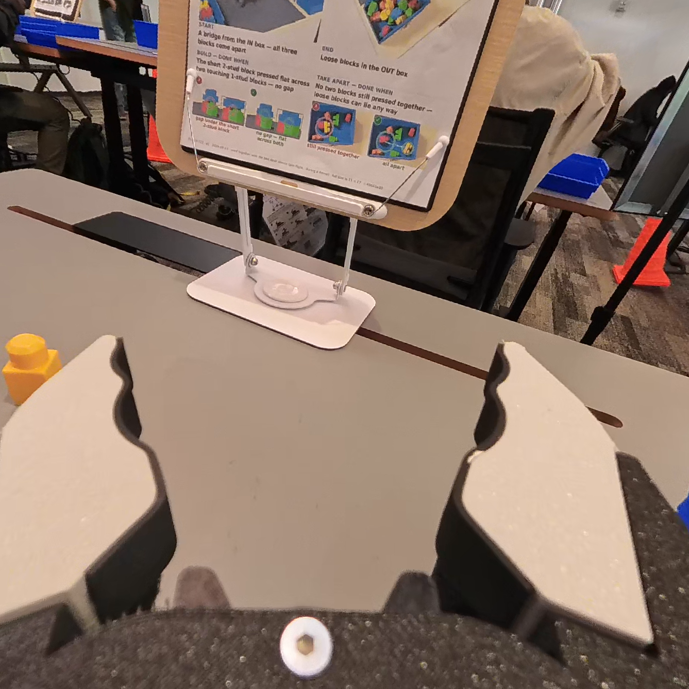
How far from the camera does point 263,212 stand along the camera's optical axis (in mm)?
1765

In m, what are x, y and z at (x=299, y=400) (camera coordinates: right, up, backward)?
(-0.048, -0.057, -0.409)

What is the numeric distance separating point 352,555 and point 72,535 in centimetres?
26.3

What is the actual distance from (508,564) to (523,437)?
0.03m

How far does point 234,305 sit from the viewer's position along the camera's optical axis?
1.701 ft

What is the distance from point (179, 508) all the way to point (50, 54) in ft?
8.35

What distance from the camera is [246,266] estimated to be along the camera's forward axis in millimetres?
585

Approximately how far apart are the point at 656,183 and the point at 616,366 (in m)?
0.64

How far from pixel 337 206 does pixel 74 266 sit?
1.195 feet

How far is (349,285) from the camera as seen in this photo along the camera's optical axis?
636 mm

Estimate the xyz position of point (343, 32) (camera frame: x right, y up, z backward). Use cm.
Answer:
(-0.4, 28.4, -39.3)

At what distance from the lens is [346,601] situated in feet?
0.86

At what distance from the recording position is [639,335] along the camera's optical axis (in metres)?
2.46

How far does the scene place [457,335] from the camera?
573 mm

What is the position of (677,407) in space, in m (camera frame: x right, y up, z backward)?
(0.396, -0.078, -0.535)

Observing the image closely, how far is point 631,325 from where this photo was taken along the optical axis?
2.56 meters

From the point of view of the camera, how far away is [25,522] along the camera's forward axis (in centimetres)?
6.1
